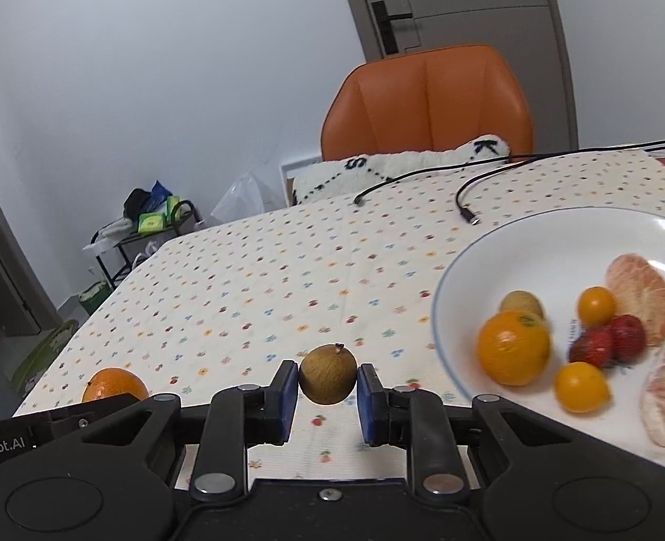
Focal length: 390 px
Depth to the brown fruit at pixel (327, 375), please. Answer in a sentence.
The camera sees the brown fruit at pixel (327, 375) at a depth of 0.13 metres.

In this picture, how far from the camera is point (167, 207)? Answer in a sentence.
Along the camera's viewing axis, point (167, 207) is 1.74 metres out.

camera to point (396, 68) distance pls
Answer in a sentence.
The distance between the lens and point (396, 68) is 0.80 metres.

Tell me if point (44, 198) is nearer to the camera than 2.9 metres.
Yep.

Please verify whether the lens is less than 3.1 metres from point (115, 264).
Yep.

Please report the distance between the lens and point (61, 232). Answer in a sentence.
Along the camera's viewing axis, point (61, 232) is 2.08 metres out.

